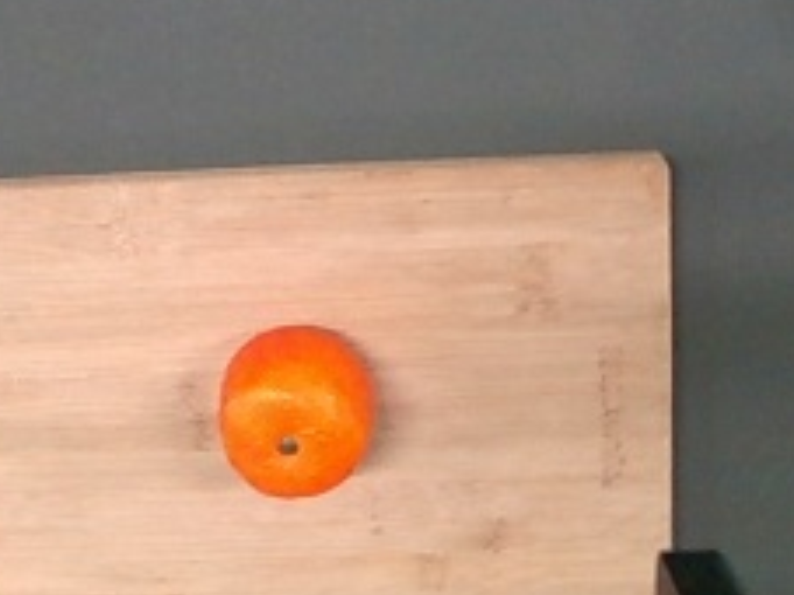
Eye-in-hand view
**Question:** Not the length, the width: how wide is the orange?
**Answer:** I'd say 0.068 m.

